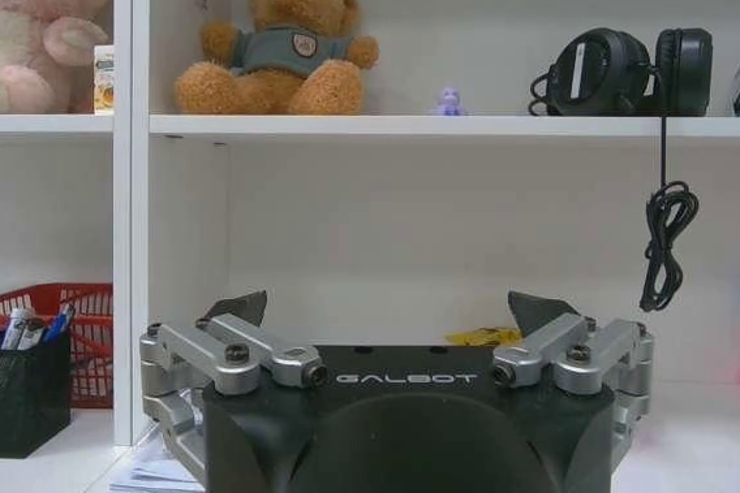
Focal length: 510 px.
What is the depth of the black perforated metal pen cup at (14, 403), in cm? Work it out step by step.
True size ~ 10.5 cm
Opposite edges: (14, 351), (14, 457)
Size in pixels = 457 - 351 = 106 px
Distance = focal length * true size / size in pixels = 510 * 10.5 / 106 = 50.5 cm
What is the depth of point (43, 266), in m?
0.783
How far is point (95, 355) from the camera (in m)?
0.601
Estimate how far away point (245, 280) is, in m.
0.765
